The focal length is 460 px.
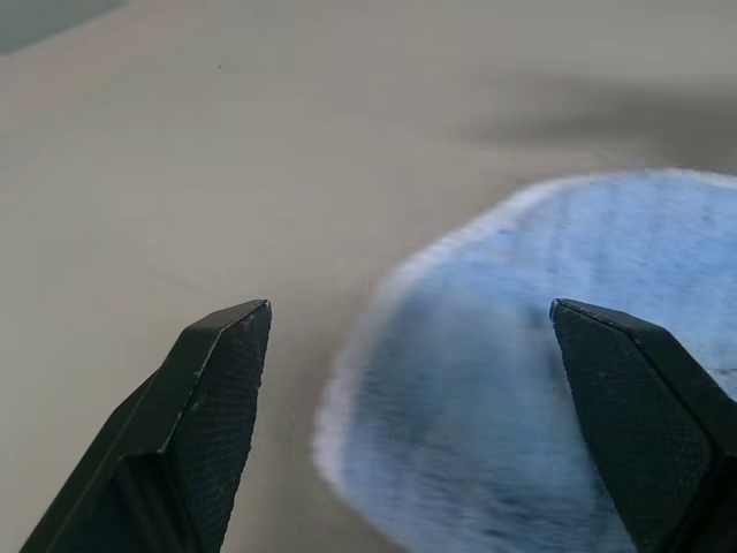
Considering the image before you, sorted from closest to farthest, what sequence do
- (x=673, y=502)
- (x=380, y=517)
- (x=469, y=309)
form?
(x=673, y=502) → (x=380, y=517) → (x=469, y=309)

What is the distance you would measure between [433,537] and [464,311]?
0.050 meters

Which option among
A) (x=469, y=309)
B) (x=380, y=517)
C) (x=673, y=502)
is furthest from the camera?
(x=469, y=309)

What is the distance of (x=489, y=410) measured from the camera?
9.3 centimetres

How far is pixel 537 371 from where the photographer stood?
0.326 feet

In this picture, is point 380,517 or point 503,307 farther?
point 503,307

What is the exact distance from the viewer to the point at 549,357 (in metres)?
0.101

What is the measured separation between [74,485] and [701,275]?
0.131 metres

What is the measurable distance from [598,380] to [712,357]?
0.039m

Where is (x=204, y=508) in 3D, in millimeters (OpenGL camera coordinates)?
(-24, -34, -66)

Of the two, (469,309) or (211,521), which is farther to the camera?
(469,309)

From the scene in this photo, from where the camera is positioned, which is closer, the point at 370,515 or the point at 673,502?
the point at 673,502

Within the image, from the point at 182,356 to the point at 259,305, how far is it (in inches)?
1.09

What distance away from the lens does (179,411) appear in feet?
0.199

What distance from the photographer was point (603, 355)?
0.081 metres

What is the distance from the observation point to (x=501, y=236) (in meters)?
0.120

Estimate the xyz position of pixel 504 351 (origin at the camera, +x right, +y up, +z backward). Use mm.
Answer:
(31, -17, -103)

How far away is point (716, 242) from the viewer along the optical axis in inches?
4.35

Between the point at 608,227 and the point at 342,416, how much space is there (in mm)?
83

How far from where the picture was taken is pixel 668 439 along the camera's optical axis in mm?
64

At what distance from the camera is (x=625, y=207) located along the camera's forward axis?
0.117 m

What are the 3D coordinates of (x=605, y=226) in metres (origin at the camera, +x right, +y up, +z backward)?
(0.061, 0.014, -0.117)
